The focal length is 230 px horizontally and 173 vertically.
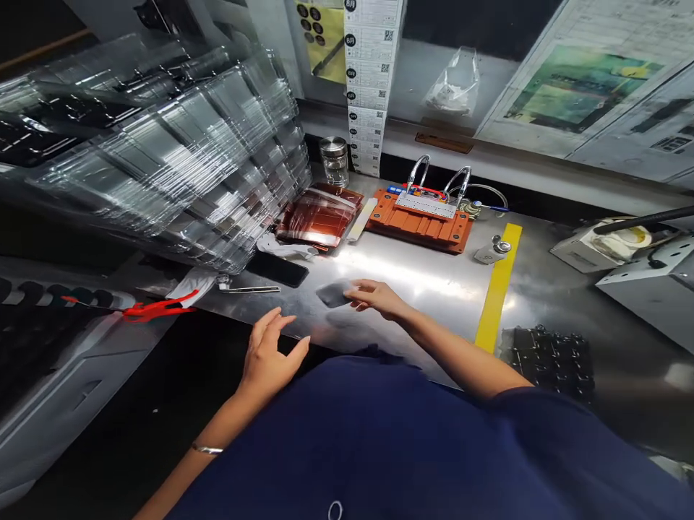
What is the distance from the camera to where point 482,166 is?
0.580 m

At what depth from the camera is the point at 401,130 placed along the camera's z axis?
571mm

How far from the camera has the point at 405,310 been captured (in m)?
0.365

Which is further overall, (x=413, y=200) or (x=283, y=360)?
(x=413, y=200)

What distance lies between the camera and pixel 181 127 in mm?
334

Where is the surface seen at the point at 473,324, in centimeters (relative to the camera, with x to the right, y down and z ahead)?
(35.0, 23.6, 60.6)

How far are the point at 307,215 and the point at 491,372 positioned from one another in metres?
0.679

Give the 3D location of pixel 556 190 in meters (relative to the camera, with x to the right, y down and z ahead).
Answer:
(0.570, -0.250, 0.564)

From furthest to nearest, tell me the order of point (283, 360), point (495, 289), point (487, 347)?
1. point (495, 289)
2. point (487, 347)
3. point (283, 360)

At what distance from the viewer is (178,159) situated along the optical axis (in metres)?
0.344

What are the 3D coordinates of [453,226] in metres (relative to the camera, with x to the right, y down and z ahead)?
(0.297, -0.124, 0.603)

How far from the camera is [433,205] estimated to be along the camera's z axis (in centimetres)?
61.2

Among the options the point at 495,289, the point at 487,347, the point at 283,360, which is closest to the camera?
the point at 283,360

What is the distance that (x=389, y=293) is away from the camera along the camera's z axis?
391mm

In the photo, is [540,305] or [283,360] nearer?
[283,360]

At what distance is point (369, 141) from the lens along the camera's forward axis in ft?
1.964

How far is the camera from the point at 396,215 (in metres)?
0.633

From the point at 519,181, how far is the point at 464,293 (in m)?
0.438

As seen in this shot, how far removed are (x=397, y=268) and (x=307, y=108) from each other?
2.095ft

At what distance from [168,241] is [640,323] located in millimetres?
1240

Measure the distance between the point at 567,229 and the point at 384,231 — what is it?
2.054 feet

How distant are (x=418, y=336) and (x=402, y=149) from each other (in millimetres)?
629
